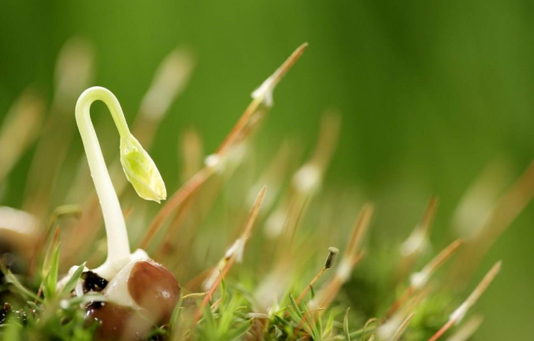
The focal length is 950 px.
**Between the small twig @ column 234, row 253 and the green leaf tip @ column 141, row 170, what's the distance?**
16 mm.

**The length of the small twig @ column 234, row 253 is what?**
21 mm.

**Estimate the distance that separates the sprout @ column 104, row 184 and the brown seed @ column 154, row 289.**
17 mm.

